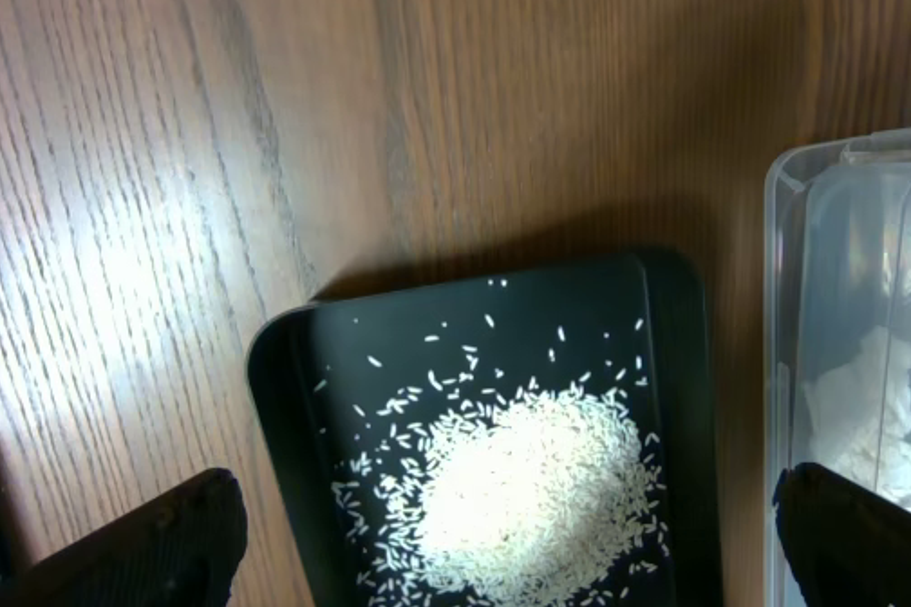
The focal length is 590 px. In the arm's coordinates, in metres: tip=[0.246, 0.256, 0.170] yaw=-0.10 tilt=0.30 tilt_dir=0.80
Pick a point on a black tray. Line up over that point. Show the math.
Black tray: pixel (593, 297)
Spot straight below the gripper: (431, 276)
Offset right in the picture ≈ 0.077 m
Offset up in the picture ≈ -0.011 m
Picture right, in the arm's axes = (cos(yaw), sin(yaw)) = (cos(-0.10), sin(-0.10)) = (0.995, -0.100)
Picture up, in the arm's axes = (-sin(yaw), cos(yaw)) = (0.100, 0.995)
Move = offset right · picture right + offset up · picture up = 0.077 · (0.995, -0.100) + (-0.011) · (0.100, 0.995) = (0.076, -0.019) m
New position = tip + move = (0.246, 0.256) + (0.076, -0.019) = (0.322, 0.237) m
Distance to move = √(0.076² + (-0.019)²) = 0.078 m
Already lined up (within 0.02 m)? 0.078 ≥ 0.02, so no
